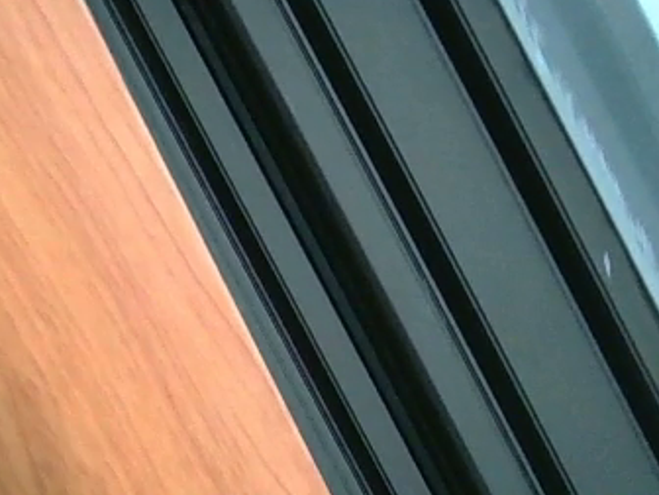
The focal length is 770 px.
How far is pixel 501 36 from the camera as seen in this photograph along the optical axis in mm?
186

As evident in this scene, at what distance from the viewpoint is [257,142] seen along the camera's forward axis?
17.6 centimetres

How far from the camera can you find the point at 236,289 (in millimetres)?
169

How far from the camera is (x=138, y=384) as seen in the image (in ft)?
0.524

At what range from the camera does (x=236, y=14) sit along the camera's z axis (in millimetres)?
171

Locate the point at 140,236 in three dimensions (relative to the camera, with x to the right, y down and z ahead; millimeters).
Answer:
(-41, -2, 163)

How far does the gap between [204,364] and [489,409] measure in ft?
0.215

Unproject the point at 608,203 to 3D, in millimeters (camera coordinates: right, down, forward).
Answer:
(66, -10, 191)

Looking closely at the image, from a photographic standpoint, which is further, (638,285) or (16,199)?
(638,285)

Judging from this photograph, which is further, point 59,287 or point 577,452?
point 577,452

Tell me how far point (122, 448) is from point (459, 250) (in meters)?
0.087

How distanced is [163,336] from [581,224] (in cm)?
10.1

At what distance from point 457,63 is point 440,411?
8.0 cm

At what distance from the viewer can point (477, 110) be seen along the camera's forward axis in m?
0.183

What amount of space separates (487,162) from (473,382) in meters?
0.050

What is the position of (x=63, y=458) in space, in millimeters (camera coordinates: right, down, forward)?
(-56, 44, 155)

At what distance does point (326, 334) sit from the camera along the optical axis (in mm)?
173

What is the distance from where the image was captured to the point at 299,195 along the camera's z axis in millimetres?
176

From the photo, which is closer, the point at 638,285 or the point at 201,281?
the point at 201,281

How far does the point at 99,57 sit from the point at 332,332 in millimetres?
79

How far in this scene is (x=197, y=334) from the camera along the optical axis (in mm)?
163
